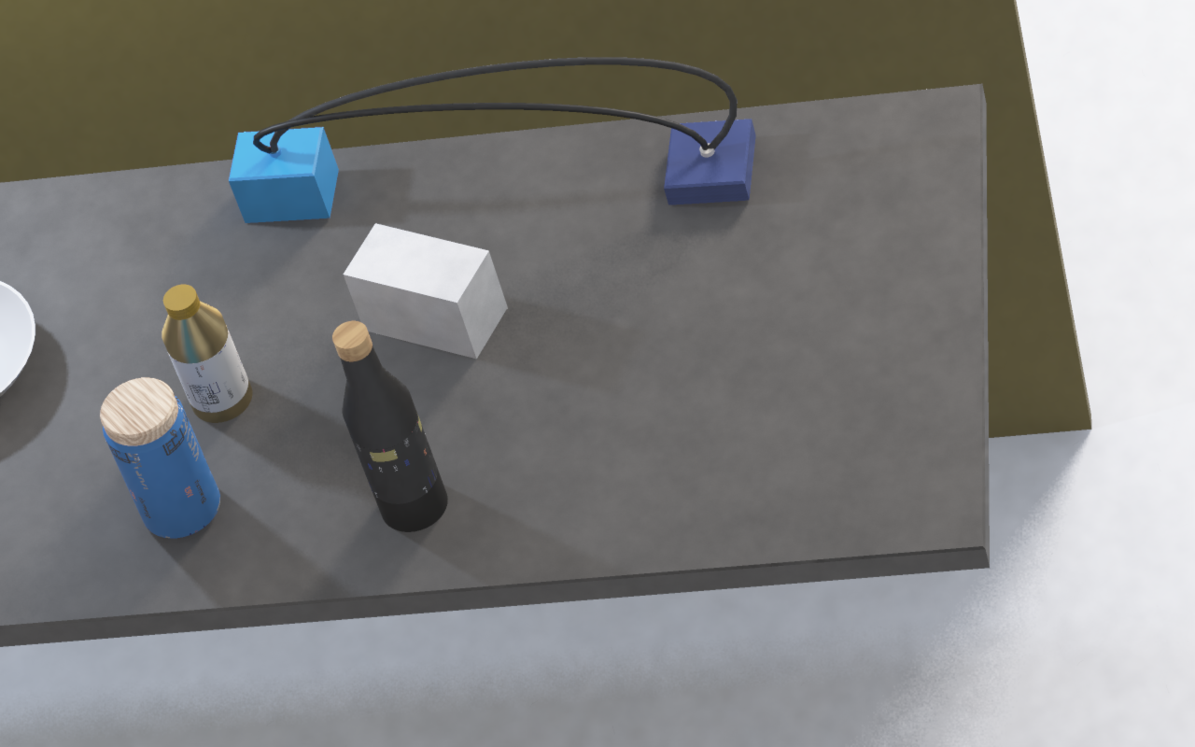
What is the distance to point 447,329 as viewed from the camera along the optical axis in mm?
3833

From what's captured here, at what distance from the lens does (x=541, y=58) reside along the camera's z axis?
433.5 cm

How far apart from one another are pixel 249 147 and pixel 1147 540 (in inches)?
46.42

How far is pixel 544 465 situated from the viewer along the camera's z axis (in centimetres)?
375.6

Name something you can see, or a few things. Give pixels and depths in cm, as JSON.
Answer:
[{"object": "bottle", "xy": [204, 357], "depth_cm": 379.7}]

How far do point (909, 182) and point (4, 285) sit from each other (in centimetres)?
83.5

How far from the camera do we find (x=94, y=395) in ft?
12.844

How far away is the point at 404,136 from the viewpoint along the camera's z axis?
4435 millimetres

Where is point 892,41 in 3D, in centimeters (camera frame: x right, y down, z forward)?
(29.3, -32.9, 429.0)

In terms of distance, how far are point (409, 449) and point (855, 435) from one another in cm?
38.3

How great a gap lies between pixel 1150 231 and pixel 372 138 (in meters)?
0.981

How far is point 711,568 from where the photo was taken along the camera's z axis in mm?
3647

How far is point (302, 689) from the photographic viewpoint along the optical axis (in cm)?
473.2

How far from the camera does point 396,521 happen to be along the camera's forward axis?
3.730 metres

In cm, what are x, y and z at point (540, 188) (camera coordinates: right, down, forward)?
(-5.3, -17.0, 396.8)
